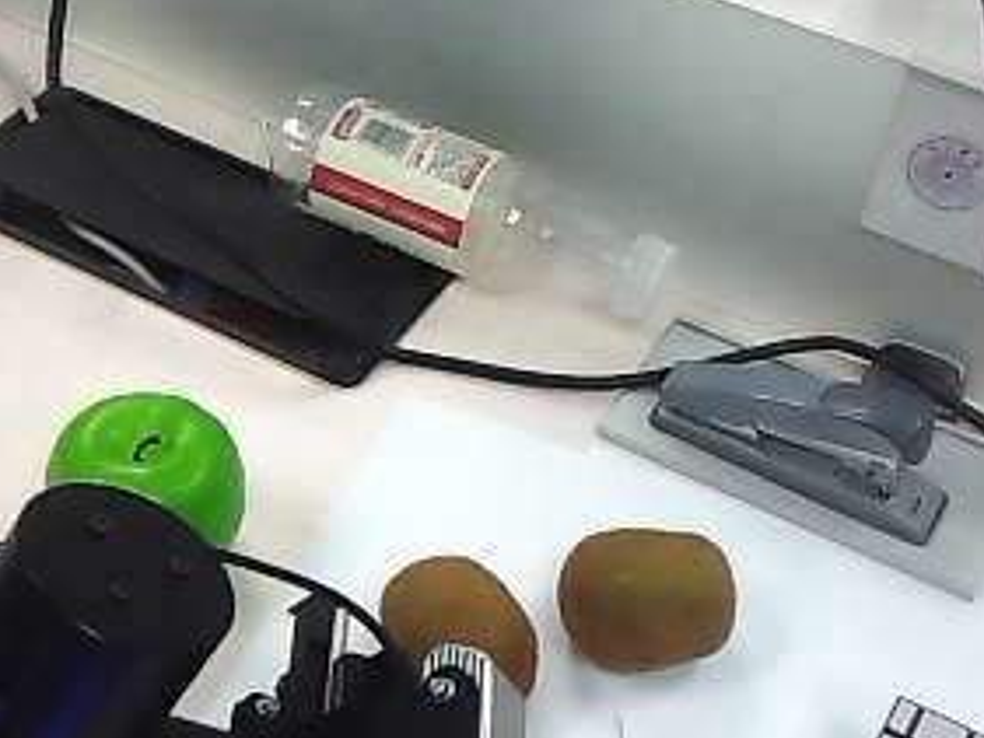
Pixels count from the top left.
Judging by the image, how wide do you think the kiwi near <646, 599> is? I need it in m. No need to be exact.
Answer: 0.07
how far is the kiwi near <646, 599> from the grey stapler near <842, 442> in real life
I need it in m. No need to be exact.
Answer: 0.13
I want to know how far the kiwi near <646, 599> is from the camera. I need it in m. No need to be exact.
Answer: 0.62
